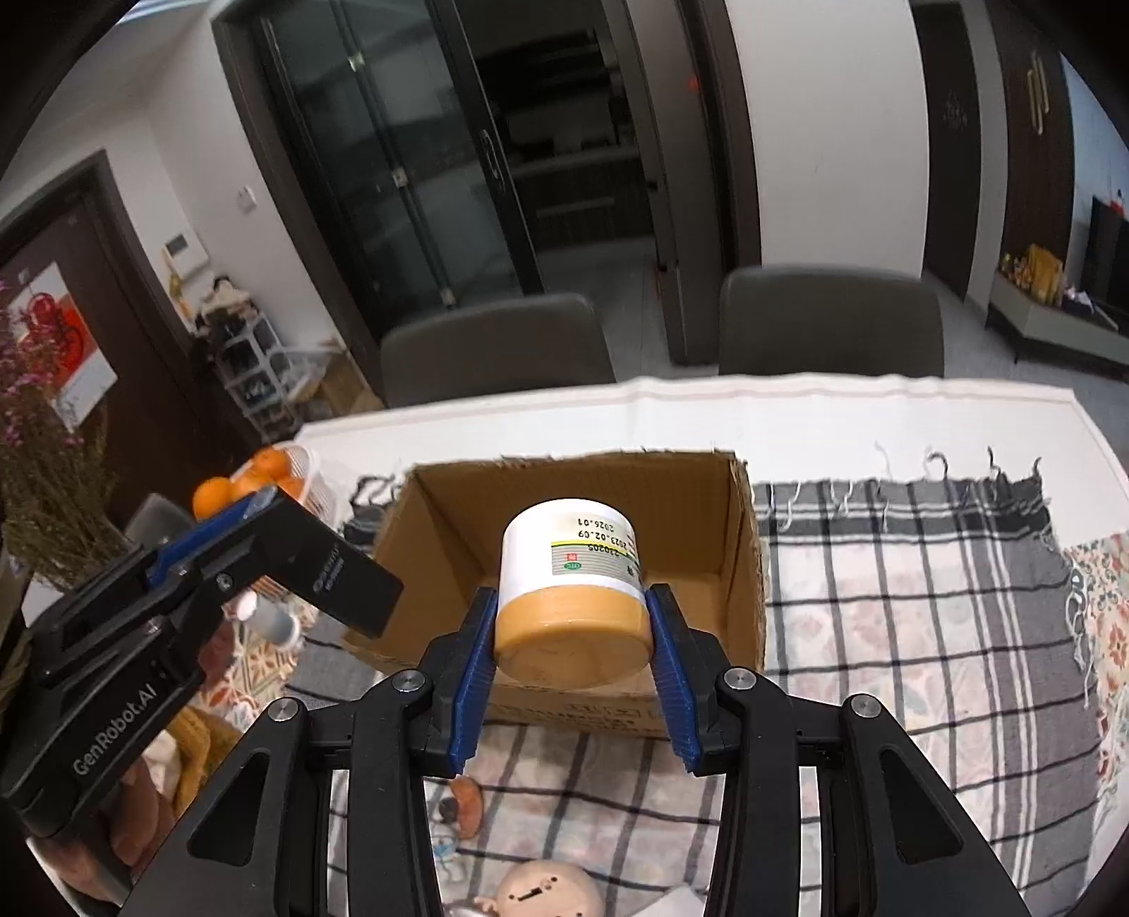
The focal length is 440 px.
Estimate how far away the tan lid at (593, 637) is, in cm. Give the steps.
True span ≈ 3.6 cm
Endpoints: (494, 637), (651, 637)
Span in the image = 651 − 494 = 157 px
Depth = focal length × true span / span in the image = 440 × 3.6 / 157 = 10.1 cm
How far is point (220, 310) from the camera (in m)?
1.21
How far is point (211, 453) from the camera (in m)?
1.40
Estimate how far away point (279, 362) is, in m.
1.46
